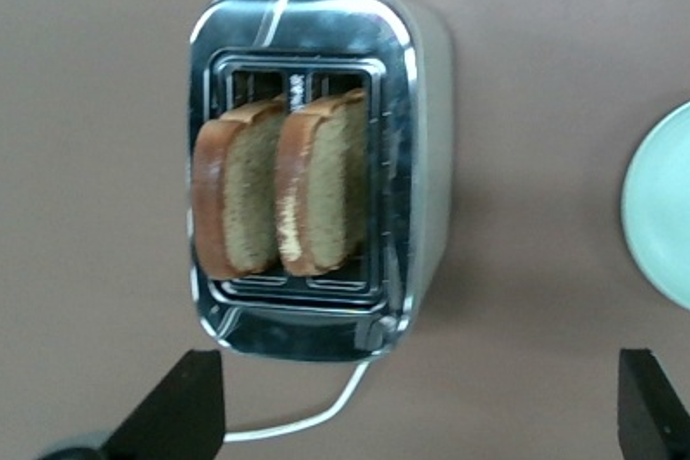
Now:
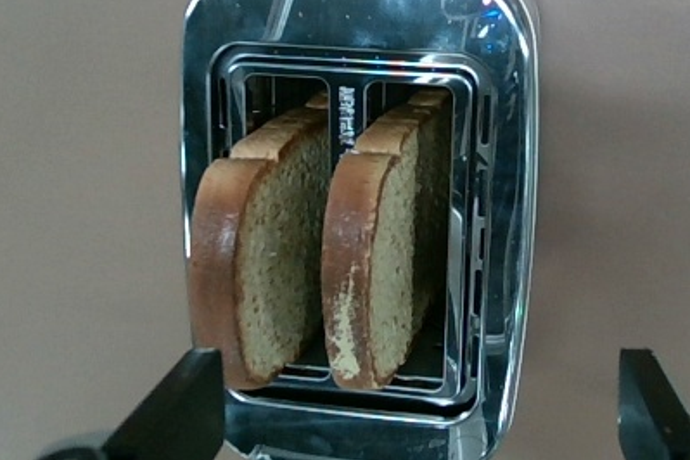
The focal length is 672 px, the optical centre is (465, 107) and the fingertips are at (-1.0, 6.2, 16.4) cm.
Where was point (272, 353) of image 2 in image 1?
[244, 256]
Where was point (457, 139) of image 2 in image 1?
[369, 108]
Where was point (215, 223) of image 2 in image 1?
[207, 157]
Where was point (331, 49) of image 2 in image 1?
[287, 51]
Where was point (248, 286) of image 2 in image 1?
[229, 200]
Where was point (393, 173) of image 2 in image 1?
[324, 127]
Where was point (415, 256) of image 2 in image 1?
[346, 196]
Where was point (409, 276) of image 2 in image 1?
[340, 207]
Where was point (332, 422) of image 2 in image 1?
[287, 317]
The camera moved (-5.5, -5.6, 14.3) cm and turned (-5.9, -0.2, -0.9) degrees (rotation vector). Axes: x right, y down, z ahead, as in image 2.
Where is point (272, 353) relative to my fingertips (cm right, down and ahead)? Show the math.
Same point in image 1: (244, 256)
Lens distortion: small
Corrected for the turn = (244, 256) rotated by (5.9, 0.2, 0.9) degrees = (249, 181)
Disparity in y = 181 − 353 = -172 px
Pixels from centre = 181 − 107 = 74 px
Depth = (focal length × move down − pixels from centre × move ahead) / disparity = (672 × (-5.6) − 74 × 14.3) / (-172) = (-3763.2 − 1058.2) / (-172) = -4821.4 / (-172) = 28.0 cm
Right of the camera = (x − centre x) × depth / focal length = (272 − 465) × 28.0 / 672 = -8.0 cm
Down from the camera = (y − centre y) × depth / focal length = (353 − 107) × 28.0 / 672 = 10.2 cm
From the fingertips = (right, down, depth) − fingertips = (-8.0, 10.2, 28.0) − (-1.0, 6.2, 16.4) = (-7.0, 4.0, 11.6) cm
Between the fingers? no
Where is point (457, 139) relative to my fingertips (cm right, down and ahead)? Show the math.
Same point in image 1: (369, 108)
Lens distortion: small
Corrected for the turn = (369, 108) rotated by (5.9, 0.2, 0.9) degrees = (371, 37)
Disparity in y = 37 − 139 = -102 px
Pixels from centre = 37 − 107 = -70 px
Depth = (focal length × move down − pixels from centre × move ahead) / disparity = (672 × (-5.6) − (-70) × 14.3) / (-102) = (-3763.2 − (-1001)) / (-102) = -2762.2 / (-102) = 27.1 cm
Right of the camera = (x − centre x) × depth / focal length = (457 − 465) × 27.1 / 672 = -0.3 cm
Down from the camera = (y − centre y) × depth / focal length = (139 − 107) × 27.1 / 672 = 1.3 cm
From the fingertips = (right, down, depth) − fingertips = (-0.3, 1.3, 27.1) − (-1.0, 6.2, 16.4) = (0.7, -4.9, 10.7) cm
Between the fingers? no
